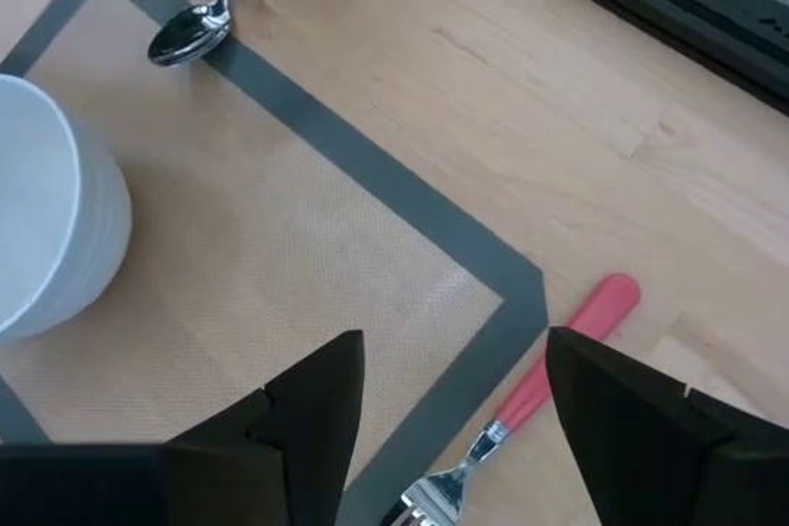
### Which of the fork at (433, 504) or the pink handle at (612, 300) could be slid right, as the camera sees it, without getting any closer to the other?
The pink handle.

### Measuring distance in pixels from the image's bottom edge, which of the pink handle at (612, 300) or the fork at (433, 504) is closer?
The fork.

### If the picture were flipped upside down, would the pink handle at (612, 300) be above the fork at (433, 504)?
No.

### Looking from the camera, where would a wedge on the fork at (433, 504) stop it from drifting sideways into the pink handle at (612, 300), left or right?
Right.

